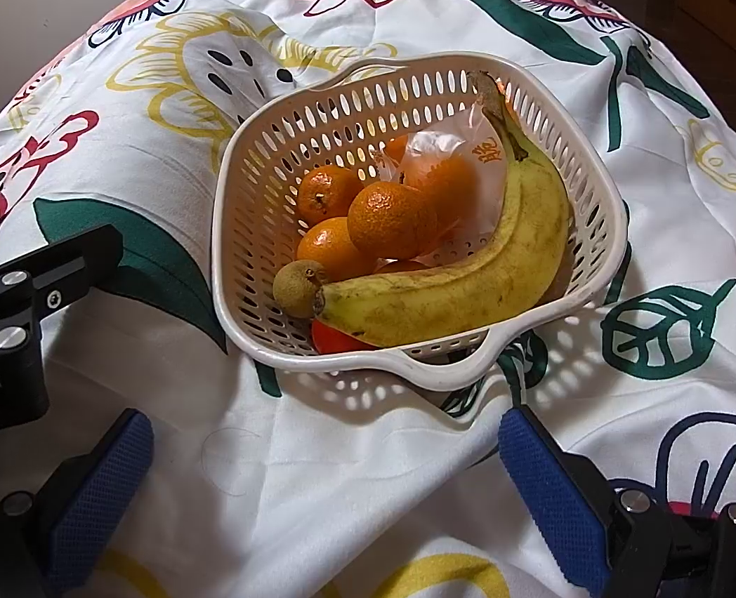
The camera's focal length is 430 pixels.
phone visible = NO
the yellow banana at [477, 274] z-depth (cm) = 16
